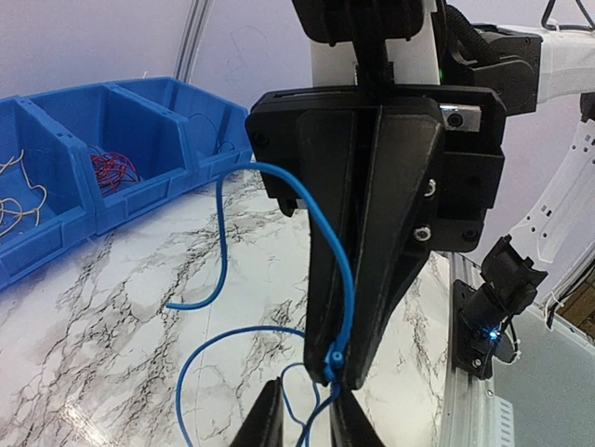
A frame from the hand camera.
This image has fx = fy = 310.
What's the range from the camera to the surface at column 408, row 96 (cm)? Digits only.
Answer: 10.4
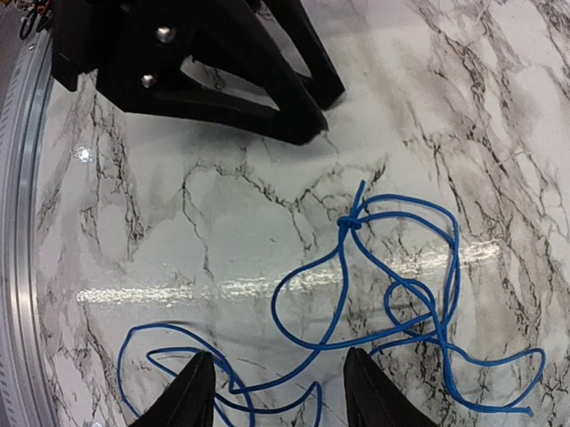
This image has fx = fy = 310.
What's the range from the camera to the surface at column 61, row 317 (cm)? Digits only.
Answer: 16.9
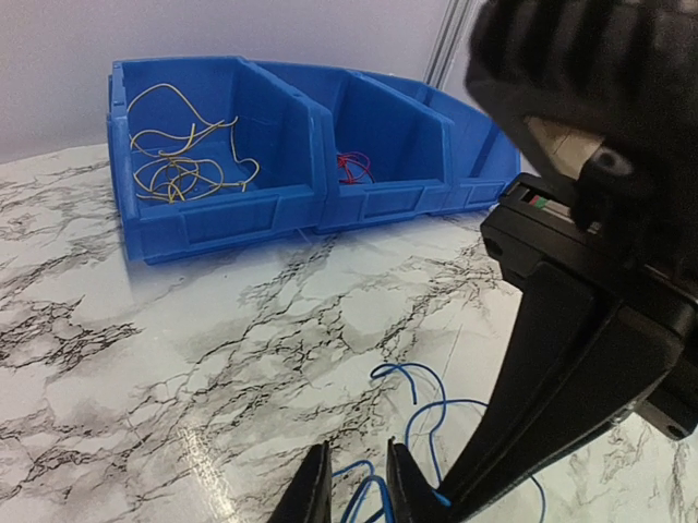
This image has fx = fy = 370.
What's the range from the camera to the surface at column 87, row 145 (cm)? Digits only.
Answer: 38.7
